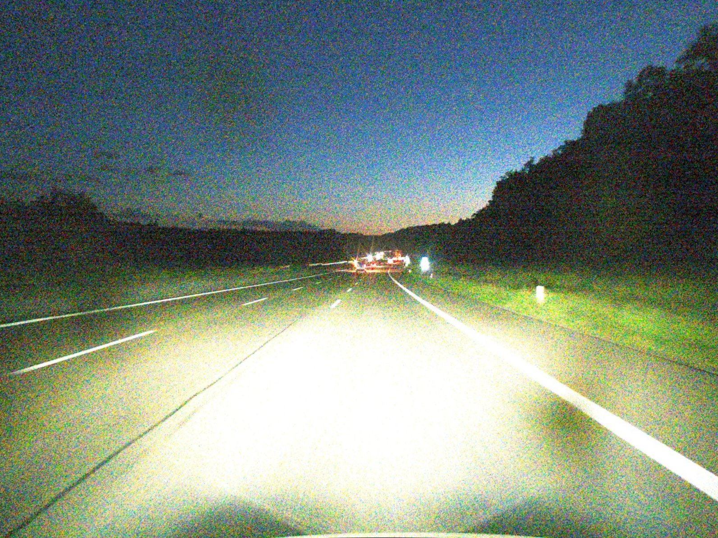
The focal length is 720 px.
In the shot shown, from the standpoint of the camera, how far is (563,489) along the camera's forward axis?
17.1 feet

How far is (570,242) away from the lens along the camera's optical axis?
4511 centimetres

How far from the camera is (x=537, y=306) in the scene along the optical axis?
25.6m

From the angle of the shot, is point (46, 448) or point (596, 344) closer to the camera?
point (46, 448)

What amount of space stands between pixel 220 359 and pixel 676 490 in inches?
335

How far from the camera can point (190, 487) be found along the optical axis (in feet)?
17.0

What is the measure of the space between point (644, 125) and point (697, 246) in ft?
164

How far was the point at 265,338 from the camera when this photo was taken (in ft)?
52.2

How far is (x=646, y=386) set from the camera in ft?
32.8

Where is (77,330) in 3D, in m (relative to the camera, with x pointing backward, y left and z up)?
(-17.25, 6.60, -1.39)

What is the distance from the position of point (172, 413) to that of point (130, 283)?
2318cm

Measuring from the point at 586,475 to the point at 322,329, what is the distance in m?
13.3

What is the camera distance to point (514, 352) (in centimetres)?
1396

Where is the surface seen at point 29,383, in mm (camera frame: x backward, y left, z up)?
(-9583, 4286, -1429)

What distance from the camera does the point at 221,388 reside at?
30.7 feet

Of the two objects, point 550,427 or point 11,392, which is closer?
point 550,427

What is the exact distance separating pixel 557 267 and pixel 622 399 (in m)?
30.7

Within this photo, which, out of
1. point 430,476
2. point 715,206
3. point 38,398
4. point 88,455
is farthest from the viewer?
point 715,206

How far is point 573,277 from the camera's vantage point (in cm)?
3505

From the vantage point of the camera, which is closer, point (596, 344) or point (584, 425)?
point (584, 425)

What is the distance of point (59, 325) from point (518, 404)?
13.9 meters

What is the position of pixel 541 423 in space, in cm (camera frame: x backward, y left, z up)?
(-754, -191, -154)

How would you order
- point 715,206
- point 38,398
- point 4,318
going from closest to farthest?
point 38,398 → point 4,318 → point 715,206
